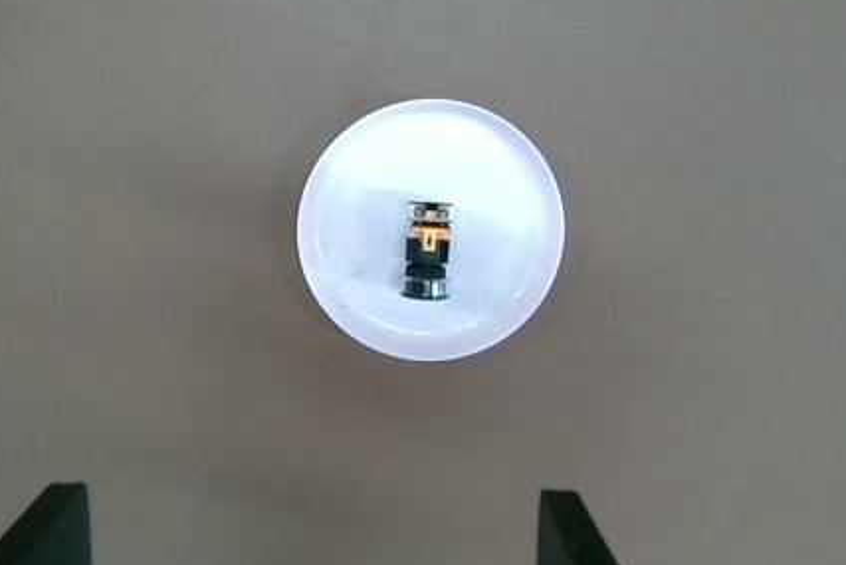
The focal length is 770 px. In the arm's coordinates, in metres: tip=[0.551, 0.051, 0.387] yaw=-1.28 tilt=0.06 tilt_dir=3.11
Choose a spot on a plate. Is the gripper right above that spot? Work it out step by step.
Plate: pixel (345, 244)
Where the gripper would land: (360, 222)
Gap right in the image ≈ -0.010 m
Gap up in the image ≈ -0.017 m
Image right, in the arm's axes = (cos(yaw), sin(yaw)) = (cos(-1.28), sin(-1.28)) = (0.287, -0.958)
Image up, in the arm's axes = (-sin(yaw), cos(yaw)) = (0.958, 0.287)
Move = gap right × image right + gap up × image up = -0.010 × (0.287, -0.958) + (-0.017) × (0.958, 0.287) = (-0.019, 0.005) m
Goal = tip + move = (0.551, 0.051) + (-0.019, 0.005) = (0.532, 0.056) m
Length of the move = √((-0.019)² + 0.005²) = 0.01965 m
Lined up (within 0.02 m)? 0.01965 < 0.02, so yes
